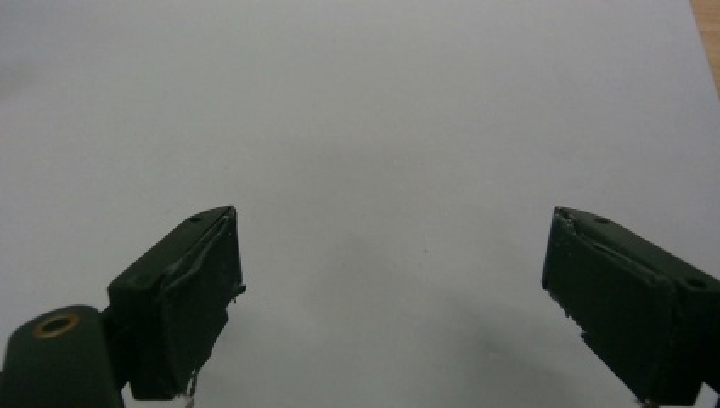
Question: Say how far the spot at pixel column 673, row 356 is from the spot at pixel column 656, row 164. [mm] Reply in plain English.
Answer: 131 millimeters or so.

Question: Which is nearer in depth, the spot at pixel column 644, row 371 or the spot at pixel column 608, row 58? Reply in plain English.
Answer: The spot at pixel column 644, row 371 sits closer.

Question: Looking at this photo, would you say the spot at pixel column 673, row 356 is nearer to the camera than the spot at pixel column 316, row 133?
Answer: yes

Question: What's the distance to the spot at pixel column 306, row 72 from the camera position (mm)? Reply in plain English.
Answer: Estimated at 195 millimeters.

Question: I'd like the distance from the camera to the spot at pixel column 656, row 164. [mm] Reply in plain English.
Answer: That's 160 millimeters.

Question: Give an estimate of the distance between the spot at pixel column 644, row 371 and the spot at pixel column 306, row 72. [mm] Reply in plain English.
Answer: It's about 181 millimeters.

Question: What is the Euclidean distance between the spot at pixel column 316, row 133 and the spot at pixel column 608, row 58 (mm)? Reply in plain English.
Answer: I'd say 167 millimeters.

